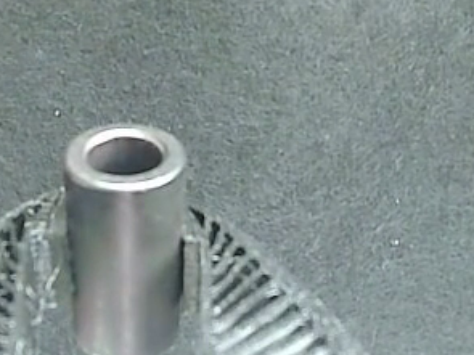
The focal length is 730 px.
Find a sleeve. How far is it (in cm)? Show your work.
Position in the image: (129, 243)
Endpoints: (68, 244), (182, 244)
Apparent span = 182 − 68 = 114 px
Physical span ≈ 1.8 cm
Distance from the camera = focal length × physical span / apparent span = 730 × 1.8 / 114 = 11.5 cm
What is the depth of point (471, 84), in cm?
22.8
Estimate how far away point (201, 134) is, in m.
0.21
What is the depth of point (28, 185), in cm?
20.5
